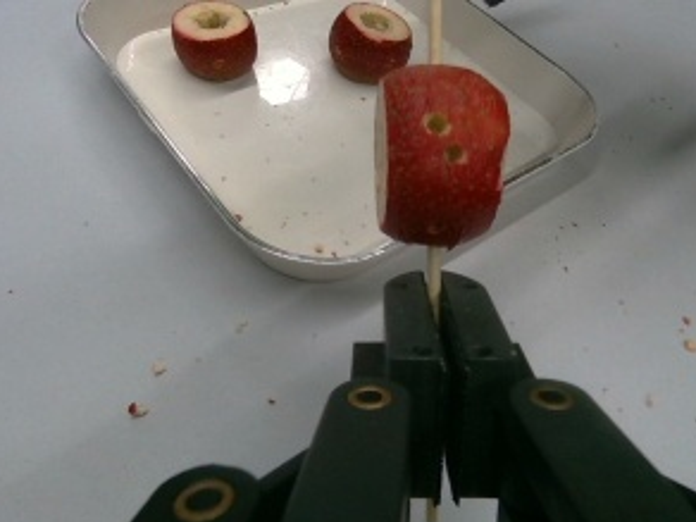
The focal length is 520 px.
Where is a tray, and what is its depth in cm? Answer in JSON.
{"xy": [265, 134], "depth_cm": 17.8}
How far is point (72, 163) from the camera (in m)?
0.161
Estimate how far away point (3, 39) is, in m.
0.188
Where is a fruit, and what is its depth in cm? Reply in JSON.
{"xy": [218, 58], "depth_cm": 17.7}
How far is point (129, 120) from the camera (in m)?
0.176
